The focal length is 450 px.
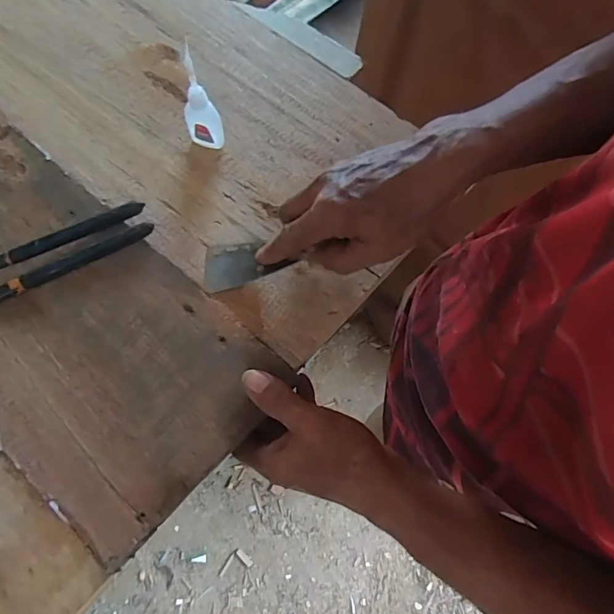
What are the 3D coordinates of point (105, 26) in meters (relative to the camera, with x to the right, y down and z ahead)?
(-0.227, -0.315, 0.508)

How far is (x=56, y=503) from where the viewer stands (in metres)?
0.329

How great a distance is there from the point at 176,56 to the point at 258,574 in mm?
1120

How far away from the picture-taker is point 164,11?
0.519 m

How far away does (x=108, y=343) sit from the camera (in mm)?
371

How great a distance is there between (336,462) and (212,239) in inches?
8.87

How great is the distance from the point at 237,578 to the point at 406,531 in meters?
0.984

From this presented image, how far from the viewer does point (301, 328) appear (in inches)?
15.13

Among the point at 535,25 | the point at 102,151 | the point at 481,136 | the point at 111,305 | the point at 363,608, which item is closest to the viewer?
the point at 481,136

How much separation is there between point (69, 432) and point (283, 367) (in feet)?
0.561

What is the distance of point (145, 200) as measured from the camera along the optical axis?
427 mm

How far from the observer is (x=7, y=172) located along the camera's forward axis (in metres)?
0.430

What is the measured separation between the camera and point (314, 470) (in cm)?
32.0

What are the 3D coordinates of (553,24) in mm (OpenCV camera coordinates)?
(399, -455, 730)

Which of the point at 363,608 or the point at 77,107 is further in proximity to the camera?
the point at 363,608

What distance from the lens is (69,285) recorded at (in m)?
0.388

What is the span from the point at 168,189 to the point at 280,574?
3.394 feet

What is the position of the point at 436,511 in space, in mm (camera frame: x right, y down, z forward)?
(88, 139, 308)

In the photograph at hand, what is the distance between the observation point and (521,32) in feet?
2.533

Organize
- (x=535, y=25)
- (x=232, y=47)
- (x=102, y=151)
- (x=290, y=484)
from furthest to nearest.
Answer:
(x=535, y=25), (x=232, y=47), (x=102, y=151), (x=290, y=484)

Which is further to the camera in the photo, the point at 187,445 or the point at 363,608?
the point at 363,608

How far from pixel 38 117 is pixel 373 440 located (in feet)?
1.477
